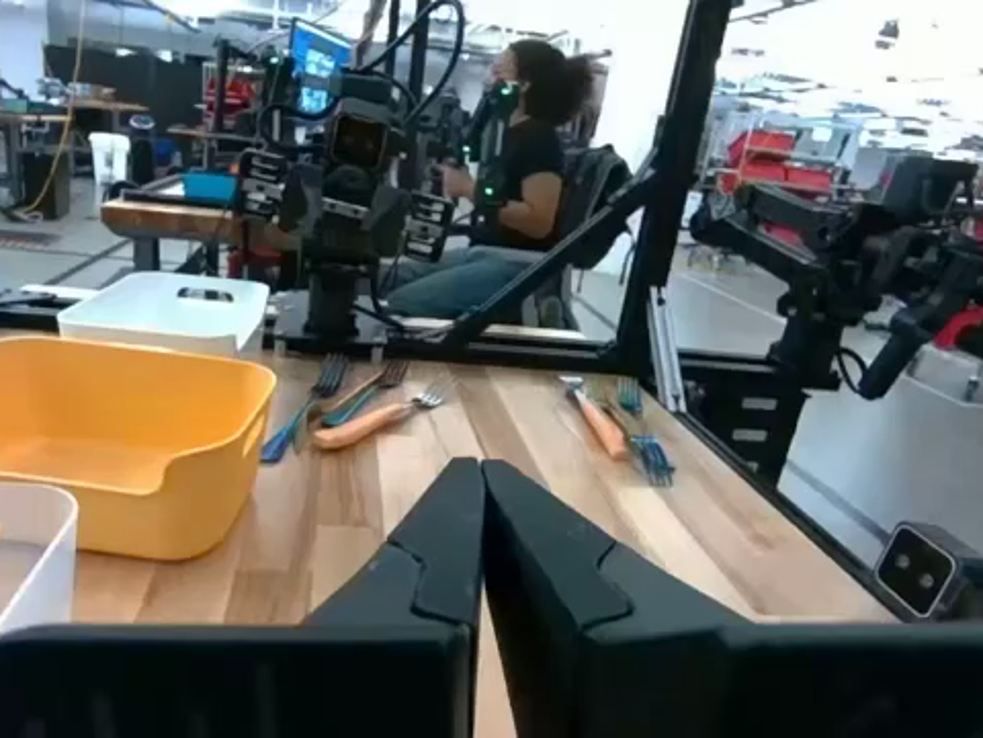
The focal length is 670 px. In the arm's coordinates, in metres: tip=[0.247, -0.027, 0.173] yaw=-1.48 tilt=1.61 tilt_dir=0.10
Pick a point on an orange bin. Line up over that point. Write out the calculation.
Orange bin: at (125, 423)
Where the gripper would land: below the image
Error right in the image ≈ -0.216 m
Error up in the image ≈ 0.351 m
Image right, in the arm's axes = (cos(yaw), sin(yaw)) = (cos(-1.48), sin(-1.48)) = (0.091, -0.996)
Image up, in the arm's axes = (-sin(yaw), cos(yaw)) = (0.996, 0.091)
Move = error right · image right + error up · image up = -0.216 · (0.091, -0.996) + 0.351 · (0.996, 0.091) = (0.330, 0.247) m
New position = tip + move = (0.247, -0.027) + (0.330, 0.247) = (0.577, 0.220) m
Distance to move = √(0.330² + 0.247²) = 0.412 m
Lined up before moving (within 0.02 m)? 0.412 ≥ 0.02, so no
